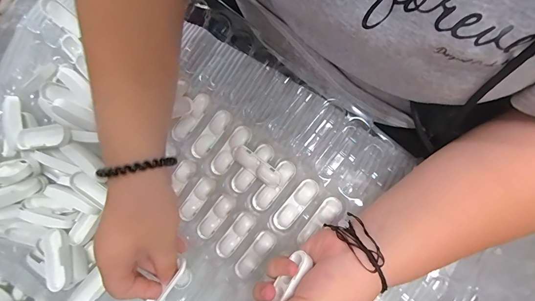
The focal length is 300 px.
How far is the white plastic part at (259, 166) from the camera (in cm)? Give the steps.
Edges: (234, 149), (279, 183)
Physical span ≈ 6.2 cm
Apparent span = √((279 - 234)² + (183 - 149)²) = 56 px
Depth = focal length · physical span / apparent span = 300 · 6.2 / 56 = 33.2 cm
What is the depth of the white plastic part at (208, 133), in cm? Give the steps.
Edges: (228, 111), (194, 157)
Physical span ≈ 6.4 cm
Apparent span = √((228 - 194)² + (157 - 111)²) = 57 px
Depth = focal length · physical span / apparent span = 300 · 6.4 / 57 = 33.7 cm
